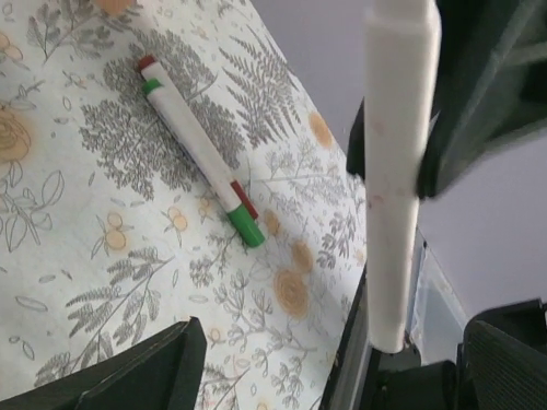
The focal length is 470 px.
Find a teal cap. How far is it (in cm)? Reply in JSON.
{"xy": [242, 221], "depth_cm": 31.7}
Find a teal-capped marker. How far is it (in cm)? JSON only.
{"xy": [161, 95], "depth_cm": 28.7}
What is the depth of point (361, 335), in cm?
41.9
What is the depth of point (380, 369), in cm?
40.3
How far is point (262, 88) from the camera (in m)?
0.42
